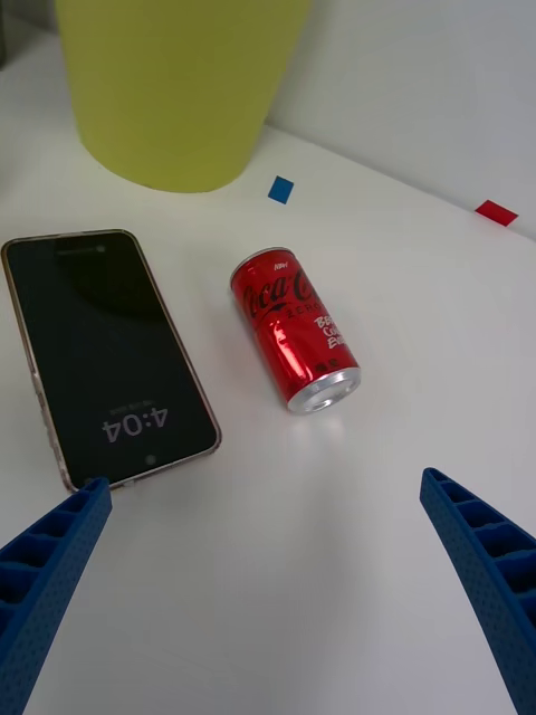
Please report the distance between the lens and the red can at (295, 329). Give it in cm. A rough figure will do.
27 centimeters.
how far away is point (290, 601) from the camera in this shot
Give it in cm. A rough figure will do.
24 centimeters.
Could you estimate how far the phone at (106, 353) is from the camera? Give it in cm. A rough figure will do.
24 centimeters.
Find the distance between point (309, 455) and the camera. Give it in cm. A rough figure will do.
29 centimeters.
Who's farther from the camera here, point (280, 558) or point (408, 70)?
Point (408, 70).
